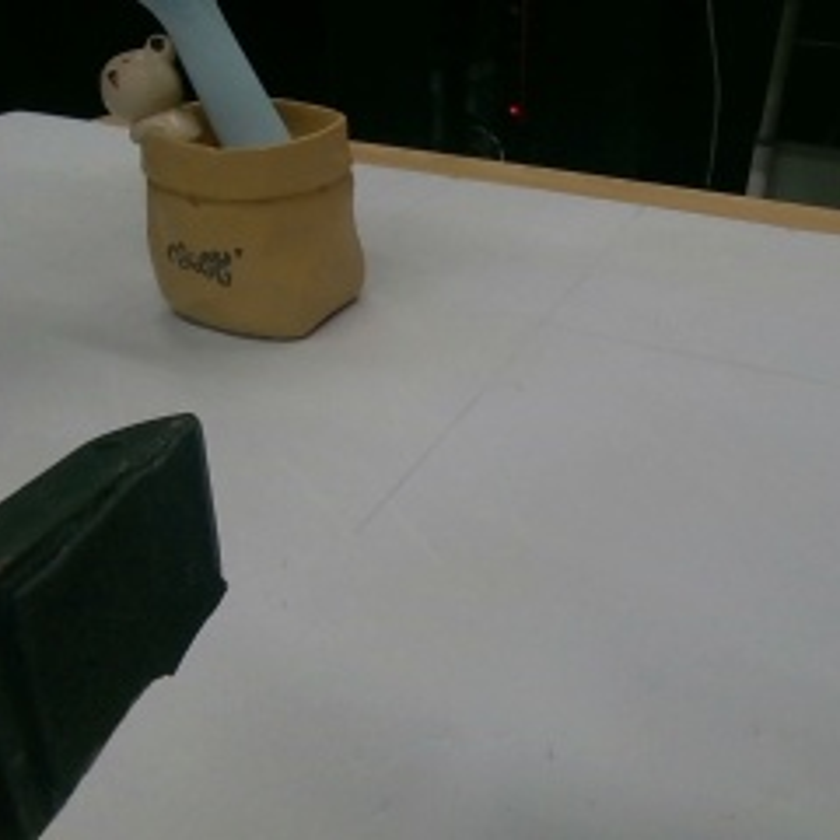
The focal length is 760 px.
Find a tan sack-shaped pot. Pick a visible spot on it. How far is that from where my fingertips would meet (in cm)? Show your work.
Where the fingertips would meet: pixel (583, 464), depth ≈ 11.2 cm
Tan sack-shaped pot: pixel (253, 239), depth ≈ 27.7 cm
Forward = object depth - fingertip depth = 27.7 - 11.2 = 16.5 cm
Right of the fingertips ≈ -10.7 cm
Down from the fingertips ≈ -7.2 cm
Total distance = √(forward² + right² + down²) = √(16.5² + (-10.7)² + (-7.2)²) = 20.9 cm
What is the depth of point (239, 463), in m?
0.24
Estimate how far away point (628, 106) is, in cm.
163.8
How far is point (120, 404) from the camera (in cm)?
26.7
